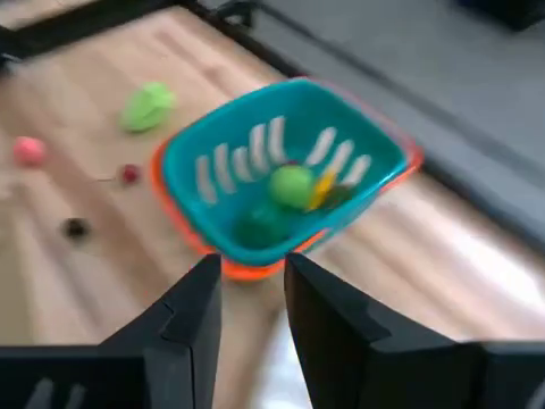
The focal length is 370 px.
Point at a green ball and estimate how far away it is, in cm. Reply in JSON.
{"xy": [292, 177], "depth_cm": 39.6}
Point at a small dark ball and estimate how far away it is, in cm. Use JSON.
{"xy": [75, 227], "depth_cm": 38.5}
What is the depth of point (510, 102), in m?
1.942
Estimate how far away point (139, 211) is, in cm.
41.6
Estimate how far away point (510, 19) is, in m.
2.336
